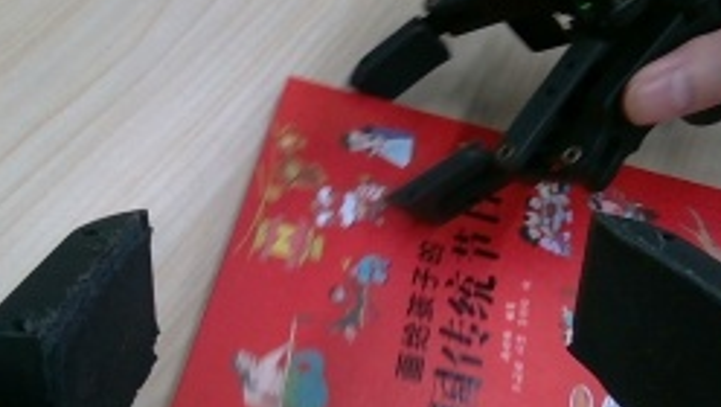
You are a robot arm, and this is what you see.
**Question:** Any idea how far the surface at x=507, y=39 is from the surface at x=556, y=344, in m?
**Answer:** 0.158 metres

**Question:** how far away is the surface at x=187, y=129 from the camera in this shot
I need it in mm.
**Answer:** 263 millimetres

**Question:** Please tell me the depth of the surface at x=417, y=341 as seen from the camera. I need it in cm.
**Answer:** 22.2 centimetres

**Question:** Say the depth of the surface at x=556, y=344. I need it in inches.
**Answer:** 9.0 inches

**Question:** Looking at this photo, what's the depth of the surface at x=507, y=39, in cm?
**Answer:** 31.7 centimetres

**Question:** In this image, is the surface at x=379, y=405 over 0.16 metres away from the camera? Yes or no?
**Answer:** yes

